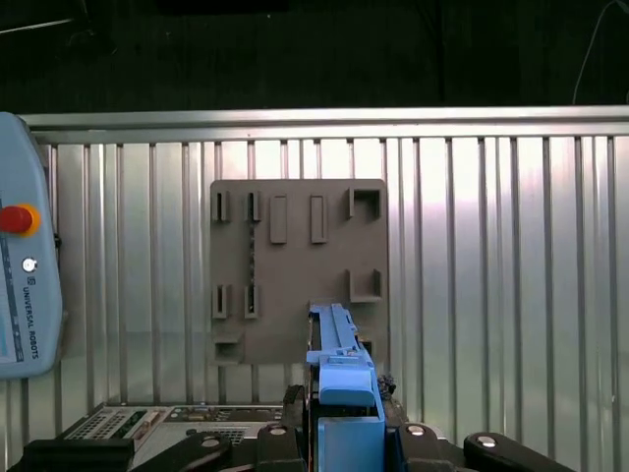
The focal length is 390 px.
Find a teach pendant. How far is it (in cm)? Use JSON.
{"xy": [21, 265], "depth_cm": 42.3}
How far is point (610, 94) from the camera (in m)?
1.307
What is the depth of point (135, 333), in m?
0.462
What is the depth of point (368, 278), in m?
0.455
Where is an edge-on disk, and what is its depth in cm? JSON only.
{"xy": [339, 364], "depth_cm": 14.2}
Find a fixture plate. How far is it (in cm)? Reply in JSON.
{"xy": [295, 265], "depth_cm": 45.4}
